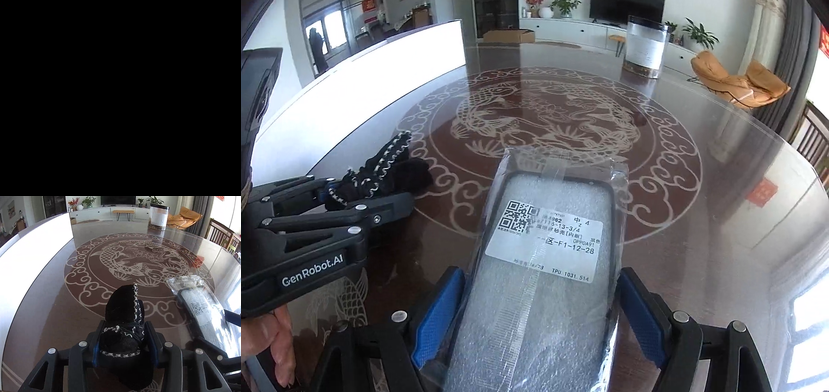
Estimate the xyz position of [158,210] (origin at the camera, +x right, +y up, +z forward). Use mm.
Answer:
(152, 345, 323)

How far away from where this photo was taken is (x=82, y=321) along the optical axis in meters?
0.135

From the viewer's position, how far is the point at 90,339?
0.275ft

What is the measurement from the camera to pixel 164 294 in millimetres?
164

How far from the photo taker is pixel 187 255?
10.16 inches

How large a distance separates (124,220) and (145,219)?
533 mm

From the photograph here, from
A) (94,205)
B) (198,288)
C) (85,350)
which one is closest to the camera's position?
(85,350)

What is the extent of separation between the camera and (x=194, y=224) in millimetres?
1692

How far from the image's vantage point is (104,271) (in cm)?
19.7

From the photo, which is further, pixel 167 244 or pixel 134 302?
pixel 167 244

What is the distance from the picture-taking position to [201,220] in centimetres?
144.8

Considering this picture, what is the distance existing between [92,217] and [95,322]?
10.021 ft

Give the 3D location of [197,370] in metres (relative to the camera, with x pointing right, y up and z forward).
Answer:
(0.049, -0.049, 0.041)

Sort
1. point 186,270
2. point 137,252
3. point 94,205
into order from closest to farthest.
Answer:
1. point 186,270
2. point 137,252
3. point 94,205

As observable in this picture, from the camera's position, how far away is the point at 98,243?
282 millimetres

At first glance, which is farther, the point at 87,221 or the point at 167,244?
the point at 87,221

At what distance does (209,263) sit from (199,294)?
0.214m

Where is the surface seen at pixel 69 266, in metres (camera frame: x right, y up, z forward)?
(-0.113, 0.060, 0.211)

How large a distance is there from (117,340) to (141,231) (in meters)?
0.402

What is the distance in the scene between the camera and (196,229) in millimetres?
1725

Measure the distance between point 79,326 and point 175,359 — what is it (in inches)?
4.63

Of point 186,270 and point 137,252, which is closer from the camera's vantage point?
point 186,270

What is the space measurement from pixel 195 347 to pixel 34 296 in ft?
0.930
